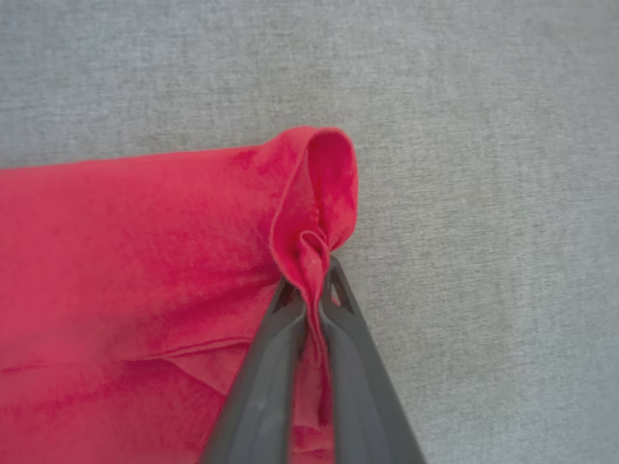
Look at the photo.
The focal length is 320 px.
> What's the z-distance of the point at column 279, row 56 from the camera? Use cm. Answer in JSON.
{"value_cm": 12.3}
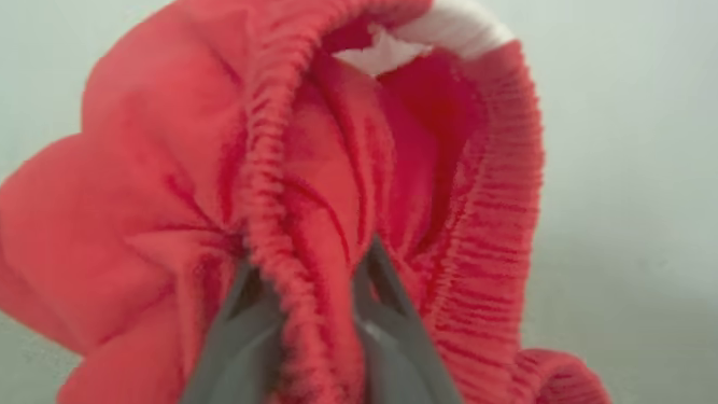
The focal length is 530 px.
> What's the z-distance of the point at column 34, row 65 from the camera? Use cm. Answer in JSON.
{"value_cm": 49.9}
